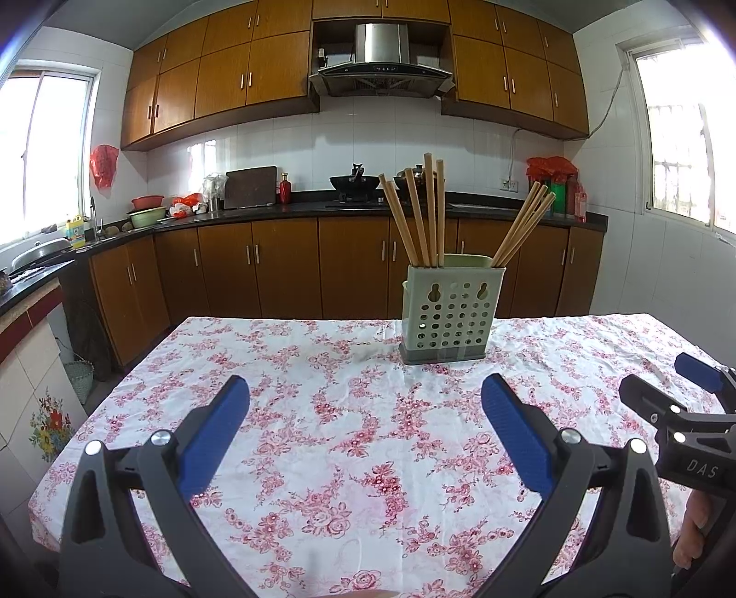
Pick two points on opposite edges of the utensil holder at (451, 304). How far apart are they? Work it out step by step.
Physical size ≈ 15.2 cm
Edges: (449, 361), (455, 254)
Apparent size = √((455 - 449)² + (361 - 254)²) = 107 px
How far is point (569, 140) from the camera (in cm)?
156.3
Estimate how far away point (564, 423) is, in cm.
24.8
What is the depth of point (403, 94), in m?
1.57
